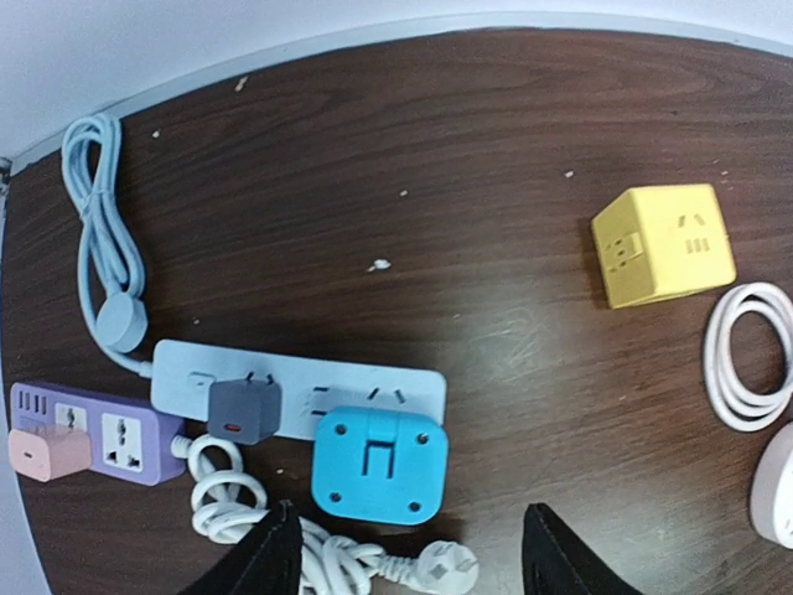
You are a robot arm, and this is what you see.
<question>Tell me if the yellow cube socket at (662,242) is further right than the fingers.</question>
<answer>yes</answer>
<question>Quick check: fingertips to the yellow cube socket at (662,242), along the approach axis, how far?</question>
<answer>Roughly 12.3 cm.</answer>
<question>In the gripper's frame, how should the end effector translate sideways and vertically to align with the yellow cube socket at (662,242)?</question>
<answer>Right by 13.0 cm, up by 4.2 cm.</answer>
